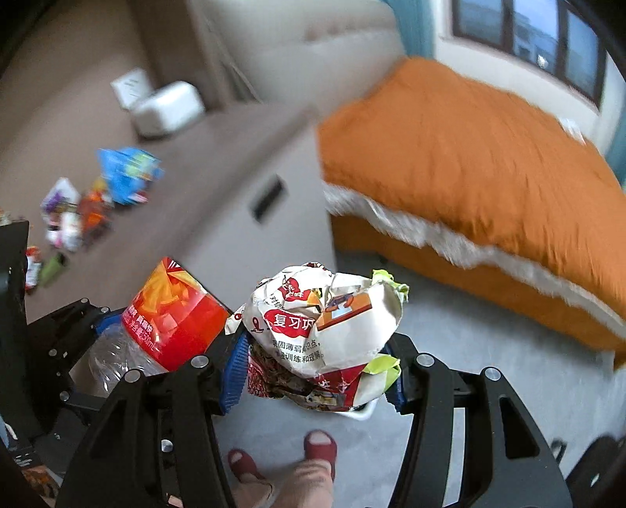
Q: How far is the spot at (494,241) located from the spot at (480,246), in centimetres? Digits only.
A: 4.4
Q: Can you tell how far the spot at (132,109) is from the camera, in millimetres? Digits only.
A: 373
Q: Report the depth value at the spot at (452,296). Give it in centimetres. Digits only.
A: 91.0
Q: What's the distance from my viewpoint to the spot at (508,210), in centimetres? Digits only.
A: 49.6
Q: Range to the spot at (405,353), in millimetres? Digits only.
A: 80
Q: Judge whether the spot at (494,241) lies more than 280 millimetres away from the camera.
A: Yep.
